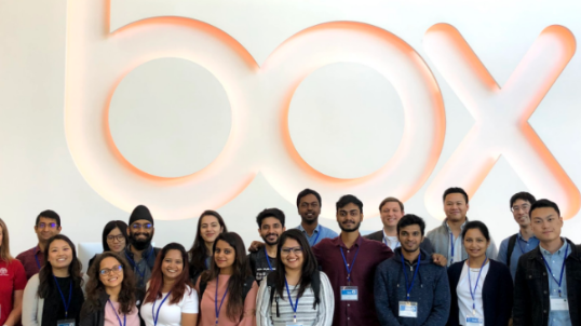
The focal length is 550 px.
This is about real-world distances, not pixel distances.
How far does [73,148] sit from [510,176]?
383cm

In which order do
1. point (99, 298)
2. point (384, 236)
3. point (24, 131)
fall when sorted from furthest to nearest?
point (24, 131)
point (384, 236)
point (99, 298)

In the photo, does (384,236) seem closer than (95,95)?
Yes

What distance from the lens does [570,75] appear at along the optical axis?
495 cm

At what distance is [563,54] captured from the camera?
198 inches

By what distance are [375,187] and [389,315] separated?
6.56ft

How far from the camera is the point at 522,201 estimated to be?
3.70 meters

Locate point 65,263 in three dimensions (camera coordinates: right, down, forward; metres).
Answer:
(-1.26, 0.57, 3.08)

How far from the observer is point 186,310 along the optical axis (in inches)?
117

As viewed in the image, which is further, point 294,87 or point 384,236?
point 294,87

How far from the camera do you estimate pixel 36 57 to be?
470 centimetres

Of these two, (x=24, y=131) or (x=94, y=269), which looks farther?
(x=24, y=131)

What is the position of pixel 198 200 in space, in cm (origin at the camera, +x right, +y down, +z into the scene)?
(-81, 32, 479)

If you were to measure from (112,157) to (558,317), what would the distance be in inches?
143

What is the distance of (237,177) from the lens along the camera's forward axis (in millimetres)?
4797

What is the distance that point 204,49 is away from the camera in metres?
4.87

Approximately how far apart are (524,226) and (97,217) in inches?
131

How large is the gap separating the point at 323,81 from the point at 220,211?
4.73 feet

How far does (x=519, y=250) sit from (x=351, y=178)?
164cm

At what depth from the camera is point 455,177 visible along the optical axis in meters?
4.90

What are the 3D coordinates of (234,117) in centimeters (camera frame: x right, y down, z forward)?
(-49, -41, 482)

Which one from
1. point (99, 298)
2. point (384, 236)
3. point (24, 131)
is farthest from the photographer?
point (24, 131)

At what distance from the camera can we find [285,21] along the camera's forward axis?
4.84m
